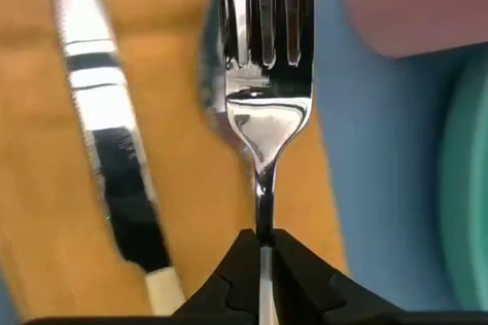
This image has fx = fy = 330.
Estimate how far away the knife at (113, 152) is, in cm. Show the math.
Actual size ≈ 1.8 cm
Edge pixels: (89, 159), (141, 146)
Size in pixels = sqrt((141 - 89)^2 + (159 - 146)^2) = 54 px
Distance = focal length * actual size / size in pixels = 330 * 1.8 / 54 = 11.0 cm
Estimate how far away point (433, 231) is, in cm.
17.7
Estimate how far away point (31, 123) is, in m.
0.107
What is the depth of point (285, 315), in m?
0.082
